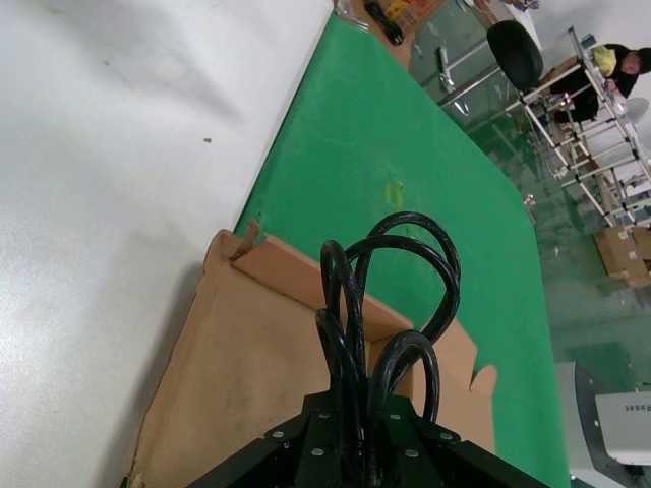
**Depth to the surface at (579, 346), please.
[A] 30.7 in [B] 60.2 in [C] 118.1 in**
C

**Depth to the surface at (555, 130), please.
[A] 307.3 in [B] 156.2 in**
B

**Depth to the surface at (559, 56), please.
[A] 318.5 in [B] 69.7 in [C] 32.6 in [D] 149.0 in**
D

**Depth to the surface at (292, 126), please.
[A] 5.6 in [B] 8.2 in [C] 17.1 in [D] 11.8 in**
C

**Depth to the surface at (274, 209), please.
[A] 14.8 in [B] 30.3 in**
A

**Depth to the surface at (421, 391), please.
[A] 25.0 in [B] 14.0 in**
B

